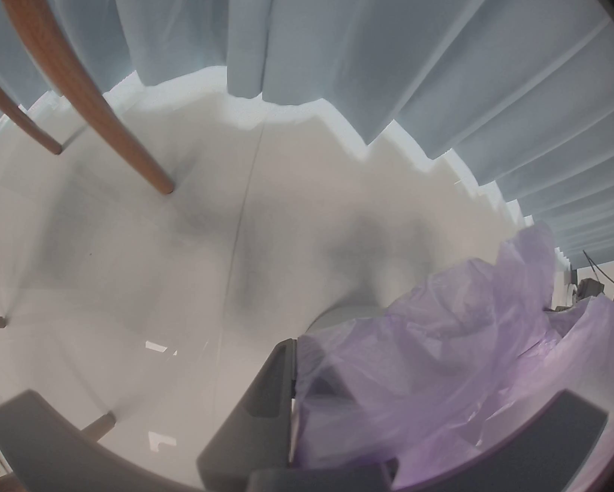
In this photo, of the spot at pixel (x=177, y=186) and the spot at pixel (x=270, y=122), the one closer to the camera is the spot at pixel (x=177, y=186).
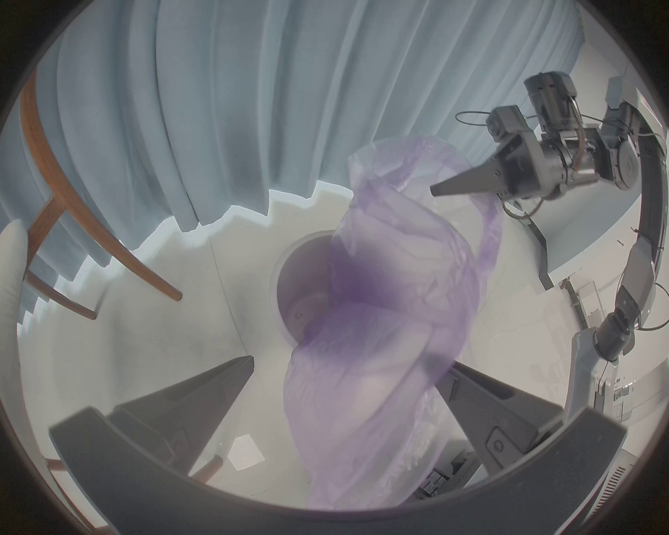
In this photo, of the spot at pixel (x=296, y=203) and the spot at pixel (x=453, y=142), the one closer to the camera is the spot at pixel (x=296, y=203).
